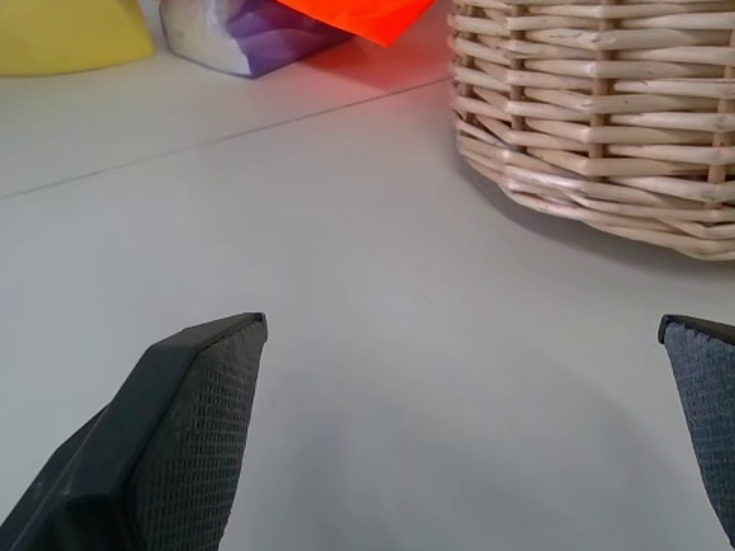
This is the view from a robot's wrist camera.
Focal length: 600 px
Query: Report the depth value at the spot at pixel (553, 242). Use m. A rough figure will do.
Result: The depth is 0.21 metres.
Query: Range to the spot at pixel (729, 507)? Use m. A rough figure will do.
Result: Maybe 0.08 metres.
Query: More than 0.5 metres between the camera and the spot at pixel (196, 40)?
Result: no
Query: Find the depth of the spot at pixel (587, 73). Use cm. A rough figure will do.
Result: Estimated at 17 centimetres.
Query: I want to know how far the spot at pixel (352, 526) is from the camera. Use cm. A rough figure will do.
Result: Roughly 13 centimetres from the viewpoint.
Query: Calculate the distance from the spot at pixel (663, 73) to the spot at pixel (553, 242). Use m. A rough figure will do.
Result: My estimate is 0.07 metres.
